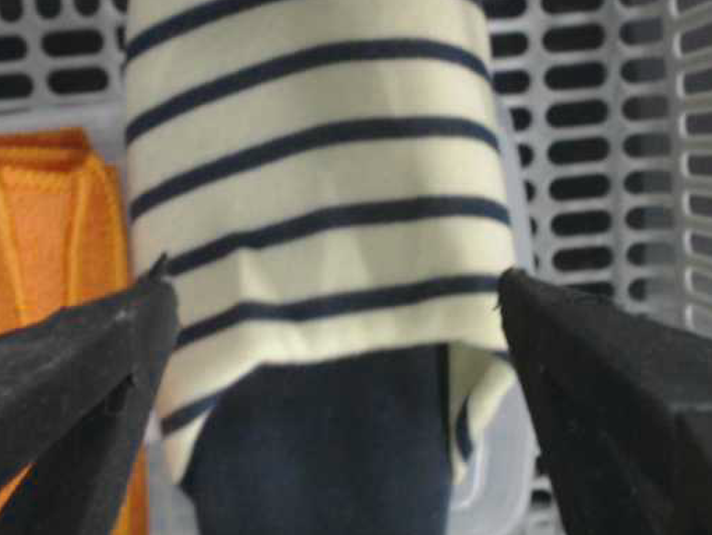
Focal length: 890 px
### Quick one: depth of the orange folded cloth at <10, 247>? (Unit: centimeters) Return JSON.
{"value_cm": 24.3}

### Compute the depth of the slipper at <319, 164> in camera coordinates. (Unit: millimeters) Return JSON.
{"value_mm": 196}

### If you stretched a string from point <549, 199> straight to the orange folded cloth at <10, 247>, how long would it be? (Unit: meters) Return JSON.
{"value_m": 0.189}

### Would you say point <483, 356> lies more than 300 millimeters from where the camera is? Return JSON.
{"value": false}

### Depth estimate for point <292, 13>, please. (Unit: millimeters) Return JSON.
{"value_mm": 199}

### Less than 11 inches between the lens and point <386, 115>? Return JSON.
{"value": true}

